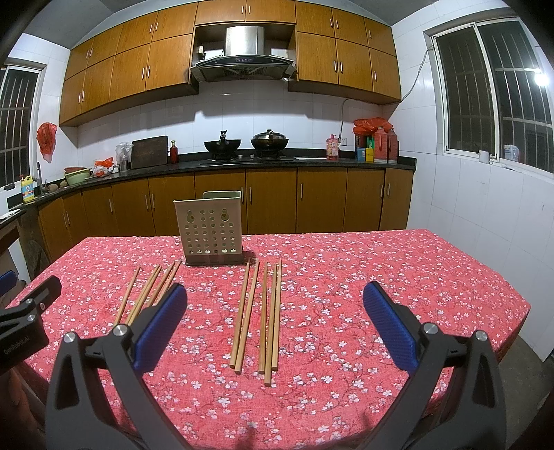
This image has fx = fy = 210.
> Tell me if the spot at pixel column 284, row 317 is nearer to the camera than 10 cm. Write 1 for yes and 0 for no.
0
> Give me the depth of the spot at pixel column 342, row 249. Measure in cm.
50.6 cm.
> Using depth, how far is the spot at pixel column 284, row 317 from the spot at pixel column 342, row 249? Measure in cm.
27.2 cm.
> Am I right that the spot at pixel column 383, row 63 is closer to the camera than the spot at pixel column 178, row 348, or not? Write 1 for yes and 0 for no.
0
> How far is the spot at pixel column 319, row 159 from where the picture was taken? Measure in cm.
179.2 cm.
